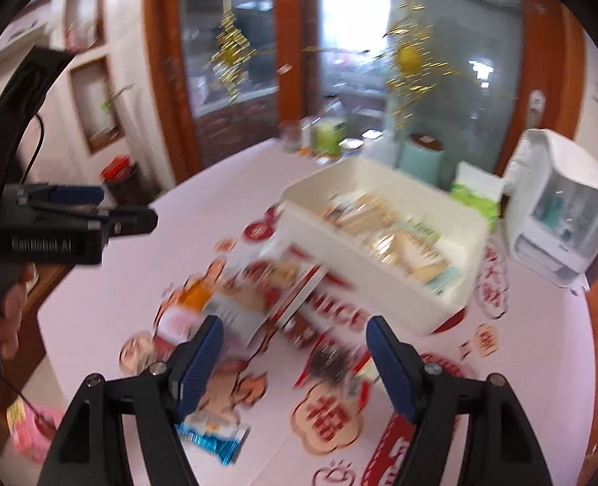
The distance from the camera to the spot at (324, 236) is 13 inches.
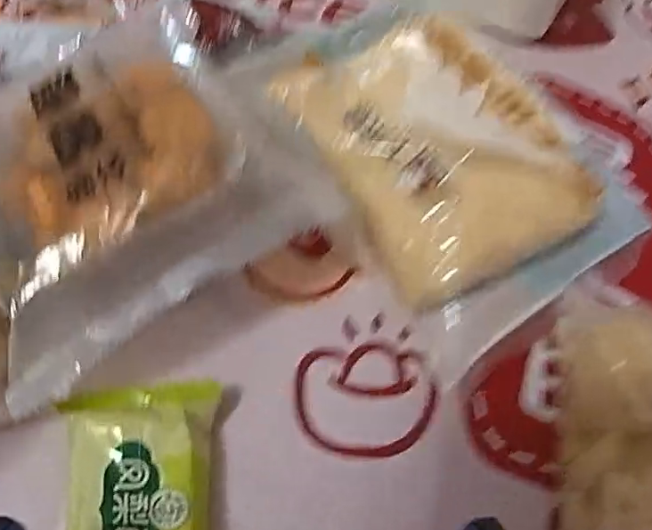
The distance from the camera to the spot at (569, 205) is 7 inches.
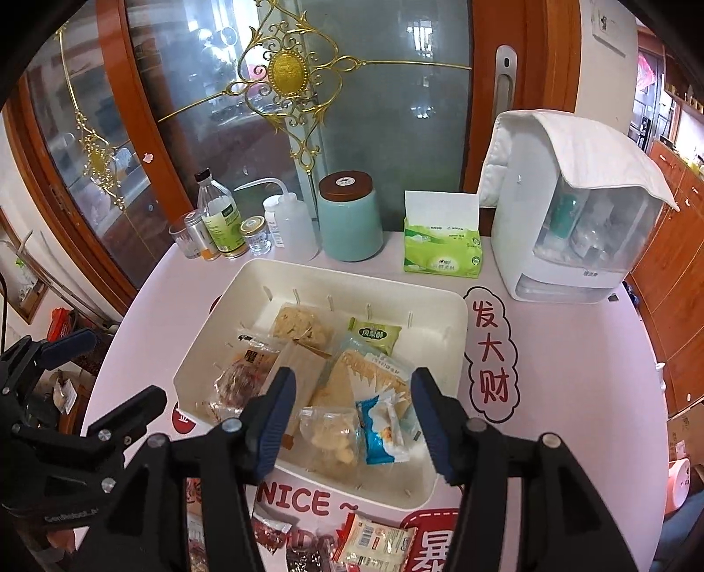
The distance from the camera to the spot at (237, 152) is 17 inches.
